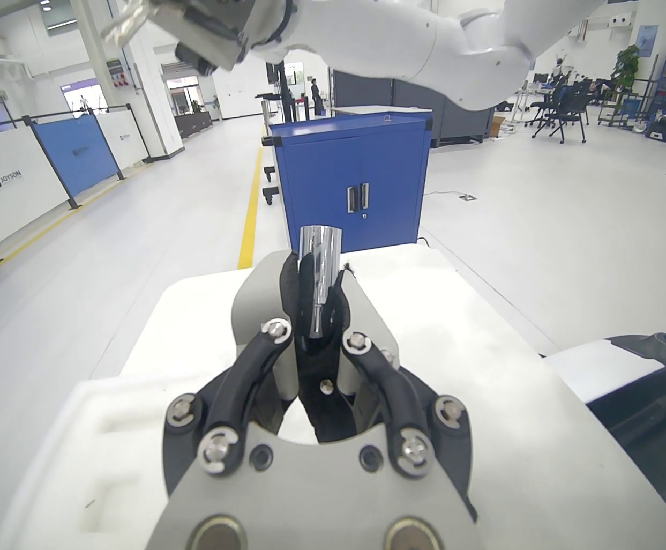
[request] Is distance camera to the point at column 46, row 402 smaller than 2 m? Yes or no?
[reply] yes
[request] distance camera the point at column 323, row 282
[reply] 0.11 m
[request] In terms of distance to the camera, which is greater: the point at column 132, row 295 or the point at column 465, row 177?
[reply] the point at column 465, row 177
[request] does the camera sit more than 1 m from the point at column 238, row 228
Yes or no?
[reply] yes
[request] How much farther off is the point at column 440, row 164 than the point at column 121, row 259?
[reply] 1.63 m
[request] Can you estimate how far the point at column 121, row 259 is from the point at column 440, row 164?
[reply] 3.79 m
